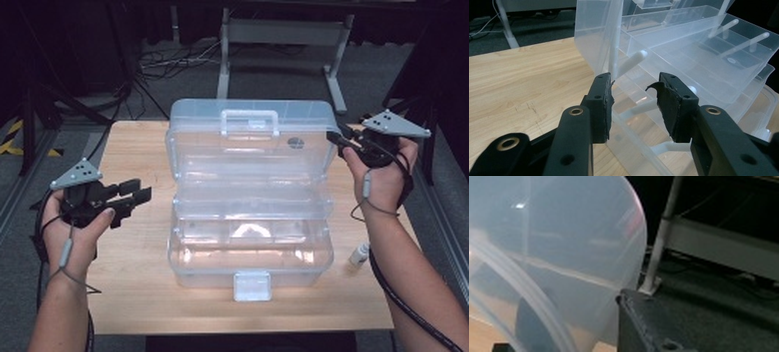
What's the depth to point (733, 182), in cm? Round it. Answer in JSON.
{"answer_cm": 108}
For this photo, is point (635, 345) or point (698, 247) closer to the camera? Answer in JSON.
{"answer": "point (635, 345)"}
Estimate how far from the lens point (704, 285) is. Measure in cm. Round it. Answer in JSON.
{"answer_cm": 206}
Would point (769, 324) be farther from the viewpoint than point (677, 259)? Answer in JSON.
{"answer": false}
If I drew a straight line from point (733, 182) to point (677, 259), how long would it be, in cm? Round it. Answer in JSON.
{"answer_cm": 117}
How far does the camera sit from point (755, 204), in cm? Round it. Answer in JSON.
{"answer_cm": 194}
